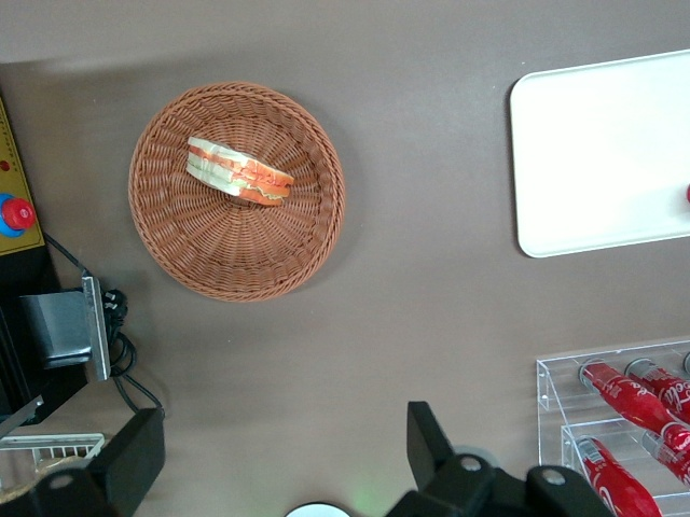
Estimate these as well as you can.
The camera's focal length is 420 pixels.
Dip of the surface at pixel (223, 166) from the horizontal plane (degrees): 45
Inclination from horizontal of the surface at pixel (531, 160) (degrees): 0
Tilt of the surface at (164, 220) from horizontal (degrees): 51
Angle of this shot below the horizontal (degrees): 78
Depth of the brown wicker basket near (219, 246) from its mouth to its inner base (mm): 45
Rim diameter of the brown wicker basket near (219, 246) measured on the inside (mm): 277
